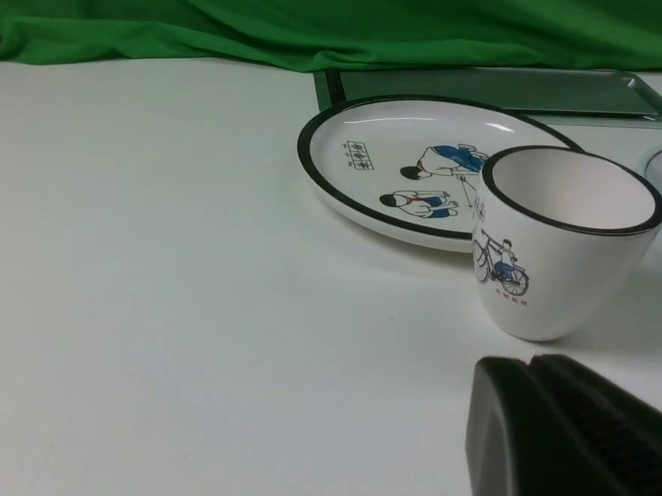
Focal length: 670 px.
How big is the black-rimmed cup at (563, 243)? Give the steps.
Real size ≈ 9.2 cm
Edges: (546, 340), (581, 151)
Apparent size = √((581 − 546)² + (340 − 151)²) = 192 px
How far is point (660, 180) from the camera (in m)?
0.435
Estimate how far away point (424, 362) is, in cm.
31.2
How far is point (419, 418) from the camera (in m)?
0.285
